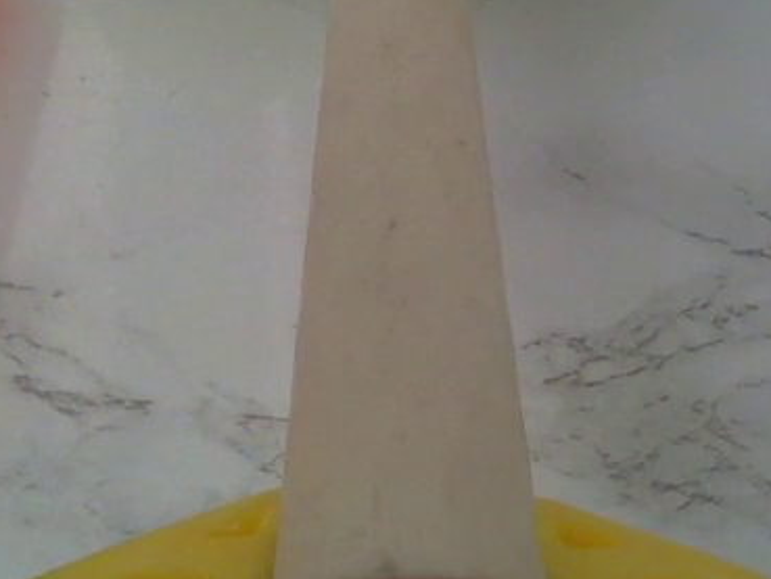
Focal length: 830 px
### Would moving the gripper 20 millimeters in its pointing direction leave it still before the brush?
no

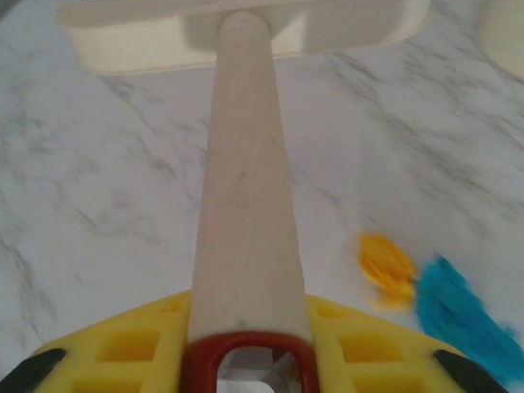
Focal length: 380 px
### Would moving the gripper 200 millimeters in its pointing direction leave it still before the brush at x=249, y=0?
no

